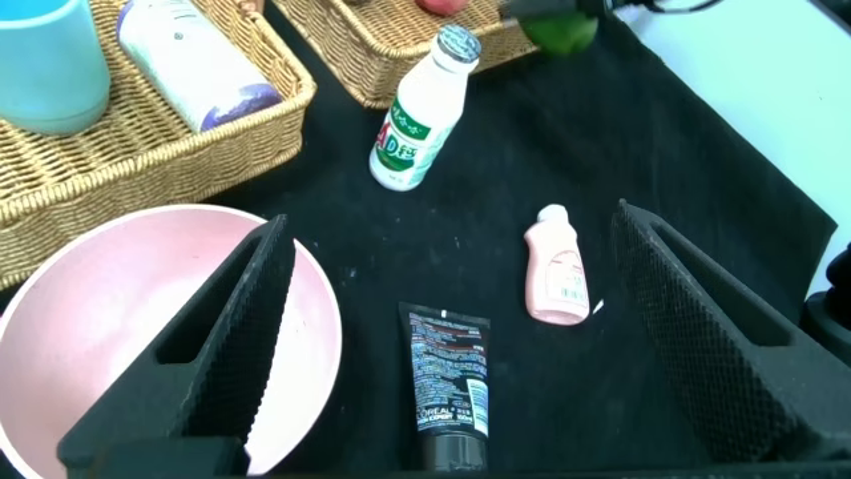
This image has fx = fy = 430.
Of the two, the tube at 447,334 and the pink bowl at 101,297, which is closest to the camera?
The pink bowl.
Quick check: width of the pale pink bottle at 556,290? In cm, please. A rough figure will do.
5 cm.
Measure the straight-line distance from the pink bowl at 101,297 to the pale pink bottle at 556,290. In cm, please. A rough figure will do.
31 cm.
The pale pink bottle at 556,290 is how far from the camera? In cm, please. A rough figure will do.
35 cm.
